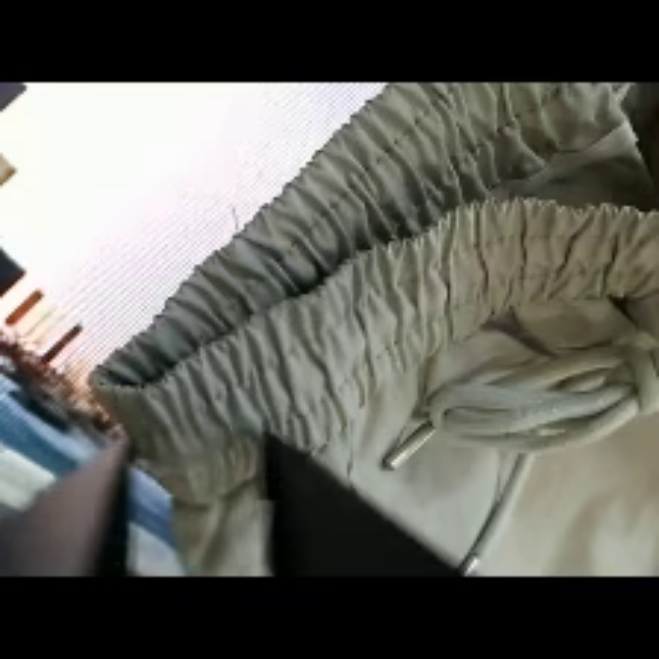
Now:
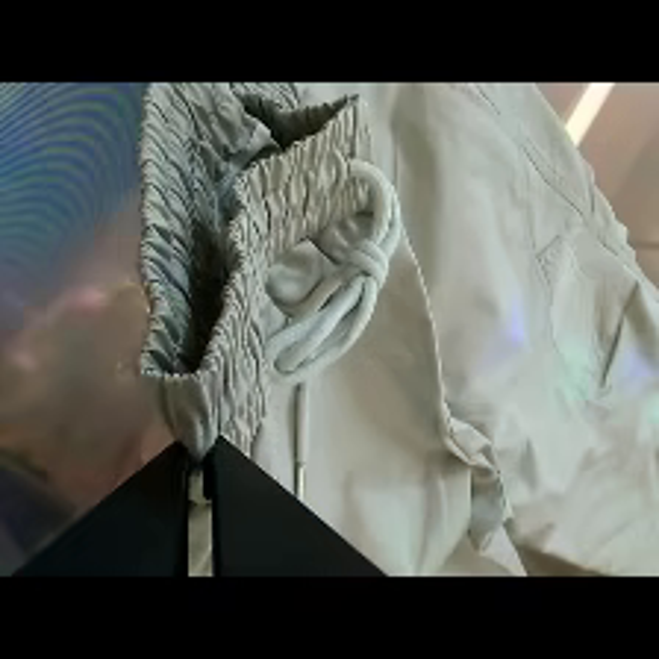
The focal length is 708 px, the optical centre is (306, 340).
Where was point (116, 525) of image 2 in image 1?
on the gripper
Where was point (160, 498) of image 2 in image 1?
on the gripper
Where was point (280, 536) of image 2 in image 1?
on the gripper
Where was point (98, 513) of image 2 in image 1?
on the gripper
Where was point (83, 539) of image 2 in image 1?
on the gripper
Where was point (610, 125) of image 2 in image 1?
out of view
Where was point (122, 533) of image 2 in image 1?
on the gripper
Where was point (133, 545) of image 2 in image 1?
on the gripper
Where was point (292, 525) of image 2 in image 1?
on the gripper
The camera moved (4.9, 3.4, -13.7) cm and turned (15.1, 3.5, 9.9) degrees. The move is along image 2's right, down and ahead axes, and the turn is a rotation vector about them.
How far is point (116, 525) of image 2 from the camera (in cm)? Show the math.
Same point in image 1: it moves with the camera, so can't triangulate
Depth by eye ≈ 11.3 cm
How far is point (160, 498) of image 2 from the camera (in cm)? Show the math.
Same point in image 1: it moves with the camera, so can't triangulate
Depth by eye ≈ 12.4 cm
